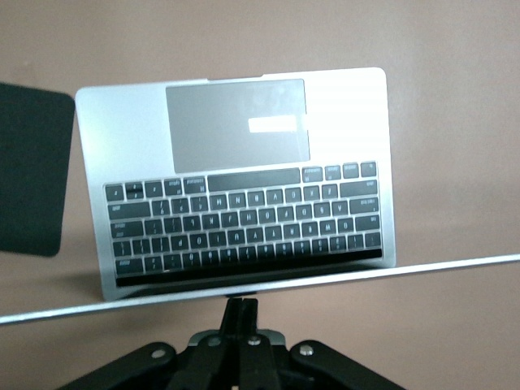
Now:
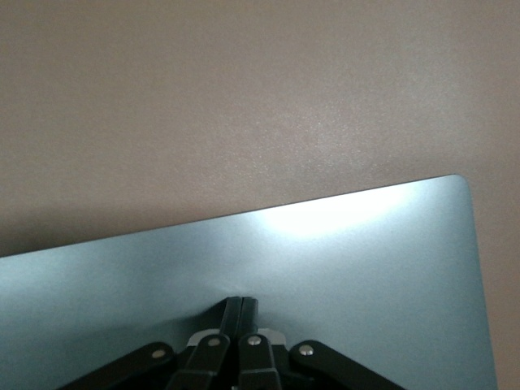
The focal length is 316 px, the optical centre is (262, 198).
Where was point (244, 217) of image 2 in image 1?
[254, 79]
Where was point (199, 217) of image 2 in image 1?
[230, 78]
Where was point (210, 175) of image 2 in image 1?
[237, 56]
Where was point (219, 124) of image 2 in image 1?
[245, 29]
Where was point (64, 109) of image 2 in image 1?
[166, 15]
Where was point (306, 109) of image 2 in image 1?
[293, 24]
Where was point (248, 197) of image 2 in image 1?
[257, 70]
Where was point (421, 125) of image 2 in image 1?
[362, 38]
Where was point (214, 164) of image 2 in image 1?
[240, 51]
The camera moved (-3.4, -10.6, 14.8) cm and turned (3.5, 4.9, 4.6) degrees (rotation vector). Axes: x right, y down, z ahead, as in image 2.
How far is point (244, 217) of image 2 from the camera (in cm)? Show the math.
Match in image 1: (254, 79)
Lens distortion: small
Corrected for the turn = (254, 79) rotated by (-3.5, -4.9, -4.6) degrees = (219, 102)
Shift in y = 102 − 217 = -115 px
Pixels from centre = 102 − 198 = -96 px
Depth = (focal length × move down − pixels from centre × move ahead) ÷ shift = (316 × (-10.6) − (-96) × 14.8) ÷ (-115) = (-3349.6 − (-1420.8)) ÷ (-115) = -1928.8 ÷ (-115) = 16.8 cm
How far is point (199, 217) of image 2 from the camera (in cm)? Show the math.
Match in image 1: (230, 78)
Lens distortion: small
Corrected for the turn = (230, 78) rotated by (-3.5, -4.9, -4.6) degrees = (195, 102)
Shift in y = 102 − 217 = -115 px
Pixels from centre = 102 − 198 = -96 px
Depth = (focal length × move down − pixels from centre × move ahead) ÷ shift = (316 × (-10.6) − (-96) × 14.8) ÷ (-115) = (-3349.6 − (-1420.8)) ÷ (-115) = -1928.8 ÷ (-115) = 16.8 cm
